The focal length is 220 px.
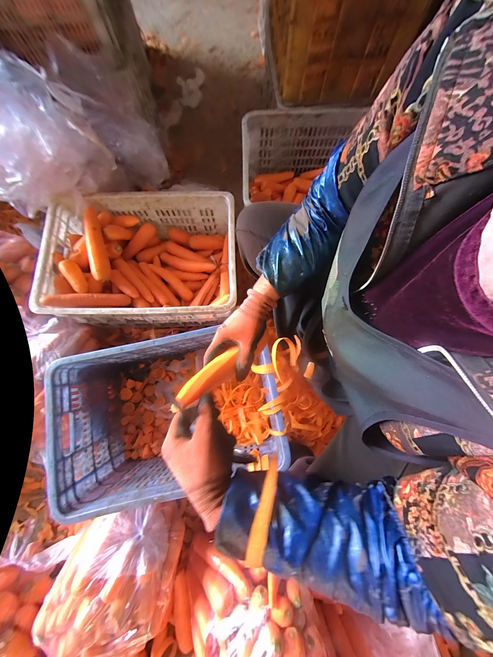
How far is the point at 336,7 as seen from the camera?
0.528 m

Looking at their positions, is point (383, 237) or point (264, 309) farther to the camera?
point (264, 309)

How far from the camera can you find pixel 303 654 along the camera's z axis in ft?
1.448

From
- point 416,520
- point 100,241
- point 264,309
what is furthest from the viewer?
point 100,241

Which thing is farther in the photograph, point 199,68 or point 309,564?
point 199,68

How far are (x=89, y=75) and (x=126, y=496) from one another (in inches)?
46.77

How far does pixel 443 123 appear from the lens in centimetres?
13.5

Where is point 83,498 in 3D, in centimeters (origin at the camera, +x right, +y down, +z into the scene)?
(-39.1, 40.8, 52.2)

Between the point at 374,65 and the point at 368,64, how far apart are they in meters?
0.017

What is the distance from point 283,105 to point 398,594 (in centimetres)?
111.1

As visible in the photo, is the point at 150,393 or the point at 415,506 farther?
the point at 150,393

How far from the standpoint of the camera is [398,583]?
19.6cm

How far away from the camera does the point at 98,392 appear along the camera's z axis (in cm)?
66.1

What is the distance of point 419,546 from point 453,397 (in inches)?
5.41

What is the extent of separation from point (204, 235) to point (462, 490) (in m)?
0.874

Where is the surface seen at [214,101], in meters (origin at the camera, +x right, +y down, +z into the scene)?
(-0.177, -1.238, 1.189)

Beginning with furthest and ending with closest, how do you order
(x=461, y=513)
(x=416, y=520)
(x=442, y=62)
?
(x=416, y=520) → (x=461, y=513) → (x=442, y=62)

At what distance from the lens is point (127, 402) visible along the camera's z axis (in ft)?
2.468

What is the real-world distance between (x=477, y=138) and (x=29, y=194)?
0.880m

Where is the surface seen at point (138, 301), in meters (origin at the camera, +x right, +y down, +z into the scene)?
(-0.340, -0.085, 0.688)

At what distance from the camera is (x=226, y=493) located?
9.53 inches

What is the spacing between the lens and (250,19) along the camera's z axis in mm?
1378

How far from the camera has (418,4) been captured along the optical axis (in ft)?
1.688
